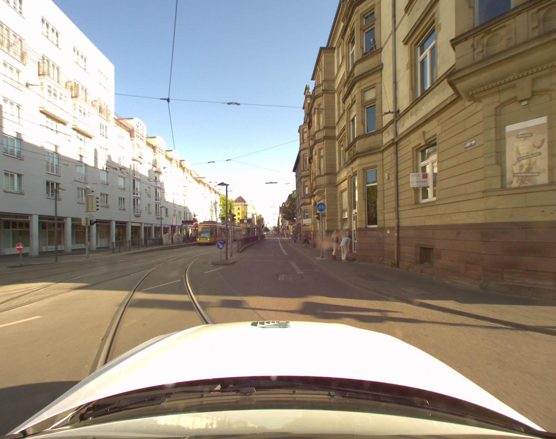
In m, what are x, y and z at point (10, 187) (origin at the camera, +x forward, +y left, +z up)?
(17.61, 20.69, 2.43)

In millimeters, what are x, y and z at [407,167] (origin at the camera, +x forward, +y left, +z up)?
(10014, -5205, 2050)

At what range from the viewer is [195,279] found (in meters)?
6.93

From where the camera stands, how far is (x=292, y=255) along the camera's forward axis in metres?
18.2

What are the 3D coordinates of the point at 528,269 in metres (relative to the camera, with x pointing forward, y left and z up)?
(5.68, -5.69, -1.14)

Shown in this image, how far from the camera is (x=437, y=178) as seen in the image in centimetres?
822

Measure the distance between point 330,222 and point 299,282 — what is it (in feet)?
45.1

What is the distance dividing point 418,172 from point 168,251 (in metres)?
19.2

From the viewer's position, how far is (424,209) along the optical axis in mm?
8899

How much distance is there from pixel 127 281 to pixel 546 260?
10187 millimetres

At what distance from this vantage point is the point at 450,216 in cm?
766

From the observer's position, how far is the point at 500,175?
20.5 ft

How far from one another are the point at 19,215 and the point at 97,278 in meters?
23.1

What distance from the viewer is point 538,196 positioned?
18.7 ft

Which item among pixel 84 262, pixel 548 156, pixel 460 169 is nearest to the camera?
pixel 548 156

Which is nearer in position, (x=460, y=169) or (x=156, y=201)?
(x=460, y=169)

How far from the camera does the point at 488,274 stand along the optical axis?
616cm

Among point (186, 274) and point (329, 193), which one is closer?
point (186, 274)

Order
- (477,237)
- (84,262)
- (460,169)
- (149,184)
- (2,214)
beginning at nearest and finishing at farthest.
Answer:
(477,237), (460,169), (84,262), (2,214), (149,184)

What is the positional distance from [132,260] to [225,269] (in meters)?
6.62

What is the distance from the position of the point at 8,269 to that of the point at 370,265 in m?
14.8

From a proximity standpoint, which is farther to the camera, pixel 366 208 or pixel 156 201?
pixel 156 201

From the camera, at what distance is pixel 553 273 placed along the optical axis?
5404mm
